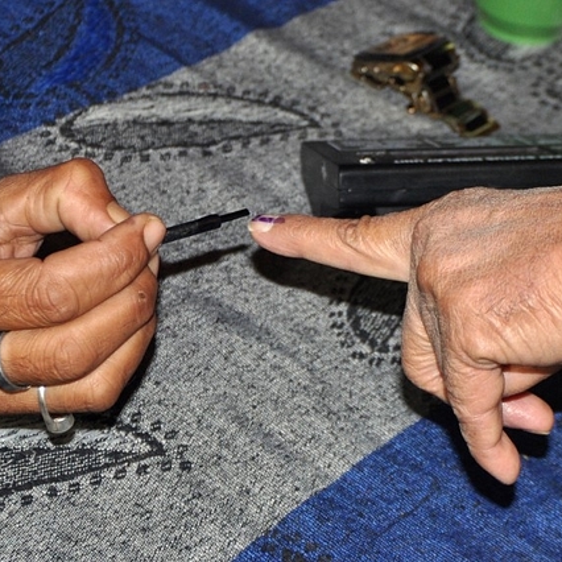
What's the length of the vector from the black electronic device at x=443, y=169 to the black ink marker pen at x=202, y=224? Report lengths in meters. Digits only.
0.132
